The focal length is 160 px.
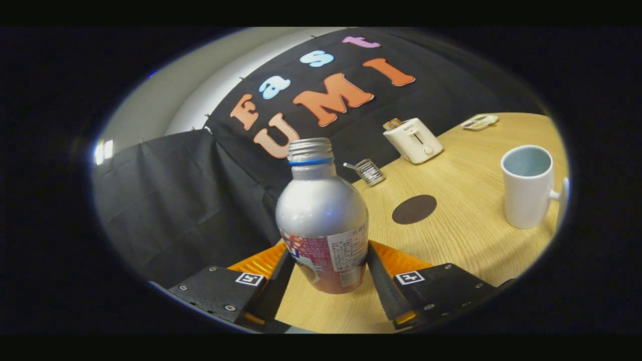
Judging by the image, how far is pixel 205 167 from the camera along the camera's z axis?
1001 millimetres

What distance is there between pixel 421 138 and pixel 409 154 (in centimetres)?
8.0

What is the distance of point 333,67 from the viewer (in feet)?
2.257

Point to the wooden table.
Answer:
(462, 240)

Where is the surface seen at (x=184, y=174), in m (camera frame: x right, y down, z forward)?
(-0.980, -0.105, 0.835)

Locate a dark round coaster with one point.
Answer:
(414, 209)

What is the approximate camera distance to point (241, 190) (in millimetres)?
1174

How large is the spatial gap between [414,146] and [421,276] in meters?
0.507

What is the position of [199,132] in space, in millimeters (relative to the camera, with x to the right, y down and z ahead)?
(-1091, -547, 1048)

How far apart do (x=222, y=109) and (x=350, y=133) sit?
3.586ft

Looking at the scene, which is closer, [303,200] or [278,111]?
[303,200]

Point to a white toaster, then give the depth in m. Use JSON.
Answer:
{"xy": [414, 140], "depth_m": 0.454}

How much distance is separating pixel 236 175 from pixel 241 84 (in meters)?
0.841

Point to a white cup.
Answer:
[528, 186]

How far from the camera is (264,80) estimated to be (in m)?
0.838

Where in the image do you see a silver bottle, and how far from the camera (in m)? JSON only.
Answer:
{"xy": [322, 210], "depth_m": 0.096}

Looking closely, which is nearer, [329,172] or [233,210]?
[329,172]

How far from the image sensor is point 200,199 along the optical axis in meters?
0.863

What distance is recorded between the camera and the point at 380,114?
0.760 meters

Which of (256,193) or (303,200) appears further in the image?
(256,193)

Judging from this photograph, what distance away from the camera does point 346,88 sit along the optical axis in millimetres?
744

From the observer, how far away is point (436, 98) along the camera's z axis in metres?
0.575
